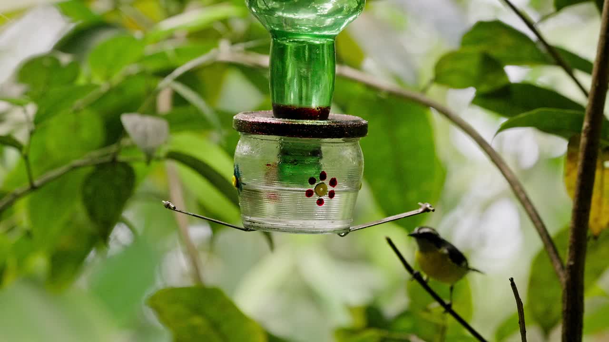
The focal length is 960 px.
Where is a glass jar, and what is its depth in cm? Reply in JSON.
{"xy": [298, 172], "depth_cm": 58.6}
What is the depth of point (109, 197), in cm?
80.3
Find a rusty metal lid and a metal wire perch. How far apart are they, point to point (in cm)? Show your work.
Rusty metal lid: pixel (299, 125), depth ≈ 55.6 cm
Metal wire perch: pixel (352, 228), depth ≈ 58.8 cm
Gap in the image plane ≈ 7.0 cm
Depth gap = 58.8 − 55.6 = 3.2 cm
Total distance = √(gap in the image plane² + depth gap²) = √(7.0² + 3.2²) = 7.7 cm
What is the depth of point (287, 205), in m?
0.586
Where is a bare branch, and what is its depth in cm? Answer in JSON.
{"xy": [451, 118], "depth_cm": 79.0}
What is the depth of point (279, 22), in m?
0.597
